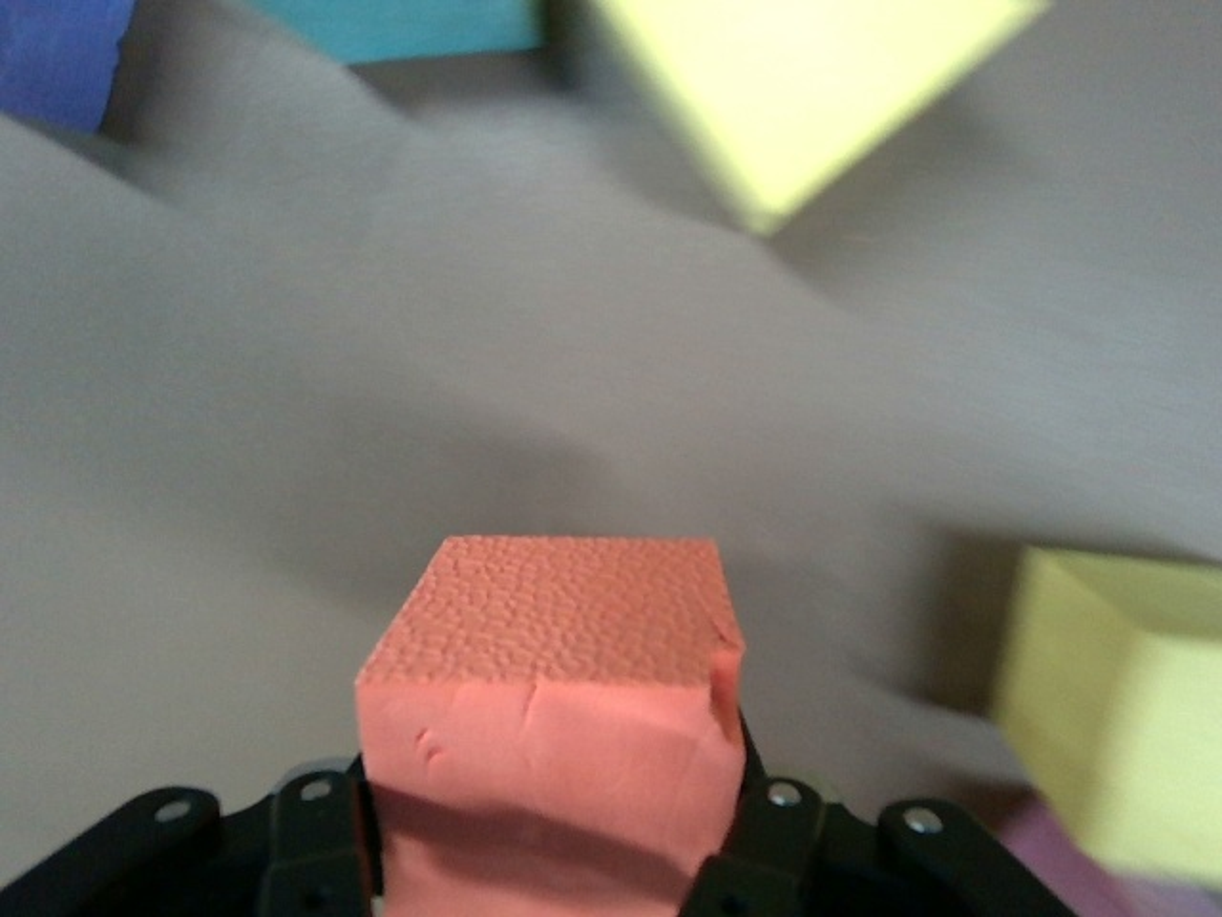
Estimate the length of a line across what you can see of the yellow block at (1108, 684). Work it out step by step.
Real size ~ 8.1 cm
Endpoints: (1108, 556), (1108, 864)
Size in the image = 864 - 556 = 308 px
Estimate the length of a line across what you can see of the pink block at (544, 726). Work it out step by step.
Real size ~ 6.0 cm
Endpoints: (361, 726), (737, 726)
Size in the image = 737 - 361 = 376 px
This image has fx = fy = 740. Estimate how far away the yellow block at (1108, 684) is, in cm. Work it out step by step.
Depth = focal length * real size / size in the image = 740 * 8.1 / 308 = 19.5 cm
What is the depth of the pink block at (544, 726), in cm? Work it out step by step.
Depth = focal length * real size / size in the image = 740 * 6.0 / 376 = 11.8 cm
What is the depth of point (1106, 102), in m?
0.186
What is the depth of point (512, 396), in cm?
22.2
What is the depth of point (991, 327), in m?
0.202
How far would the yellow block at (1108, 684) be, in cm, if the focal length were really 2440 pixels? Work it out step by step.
Depth = focal length * real size / size in the image = 2440 * 8.1 / 308 = 64.2 cm
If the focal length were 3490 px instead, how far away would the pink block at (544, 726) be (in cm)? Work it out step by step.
Depth = focal length * real size / size in the image = 3490 * 6.0 / 376 = 55.7 cm
